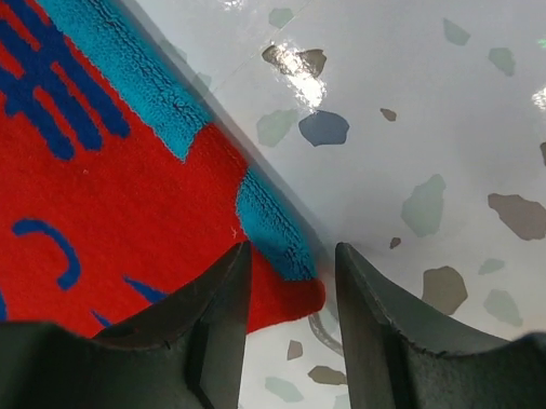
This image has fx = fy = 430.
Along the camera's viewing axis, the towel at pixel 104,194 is 171 mm out.
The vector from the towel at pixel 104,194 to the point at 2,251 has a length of 82 mm.
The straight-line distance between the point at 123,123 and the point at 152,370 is 118 mm.
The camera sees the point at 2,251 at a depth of 213 mm.
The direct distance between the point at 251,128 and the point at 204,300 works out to 68 mm.
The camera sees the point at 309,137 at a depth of 137 mm.
